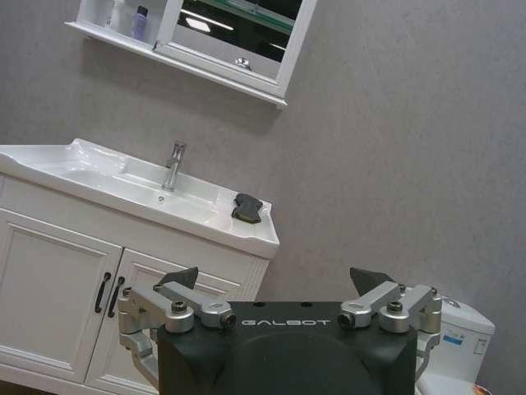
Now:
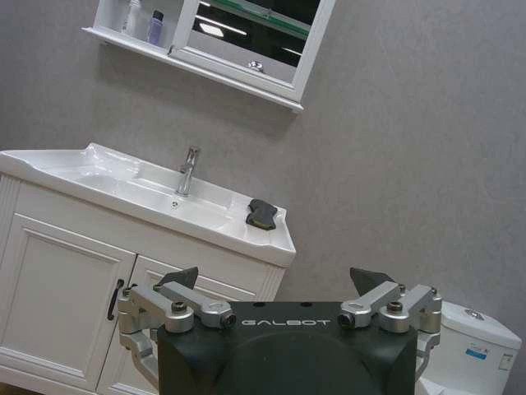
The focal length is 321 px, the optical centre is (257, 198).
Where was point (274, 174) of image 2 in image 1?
[259, 168]
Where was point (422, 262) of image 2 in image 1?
[403, 254]
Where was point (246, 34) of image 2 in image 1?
[232, 29]
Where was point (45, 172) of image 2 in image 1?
[30, 167]
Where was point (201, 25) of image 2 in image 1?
[187, 19]
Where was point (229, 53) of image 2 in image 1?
[215, 49]
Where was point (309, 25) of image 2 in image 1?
[293, 21]
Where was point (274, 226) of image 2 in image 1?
[259, 220]
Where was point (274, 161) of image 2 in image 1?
[259, 156]
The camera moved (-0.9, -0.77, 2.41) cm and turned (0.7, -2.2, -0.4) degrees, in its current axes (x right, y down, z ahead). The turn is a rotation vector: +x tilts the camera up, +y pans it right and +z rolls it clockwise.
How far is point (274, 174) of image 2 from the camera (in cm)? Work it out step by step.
Match in image 1: (259, 168)
Lens distortion: small
Corrected for the turn = (259, 168) rotated by (-0.7, 2.2, 0.4) degrees = (272, 172)
Disparity in x = 272 - 274 = -2 px, too small to triangulate
Estimated depth: about 127.1 cm
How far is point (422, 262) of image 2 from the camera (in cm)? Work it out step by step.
Match in image 1: (403, 254)
Lens distortion: small
Corrected for the turn = (403, 254) rotated by (-0.7, 2.2, 0.4) degrees = (418, 260)
Disparity in x = 418 - 422 = -4 px, too small to triangulate
Estimated depth: about 133.3 cm
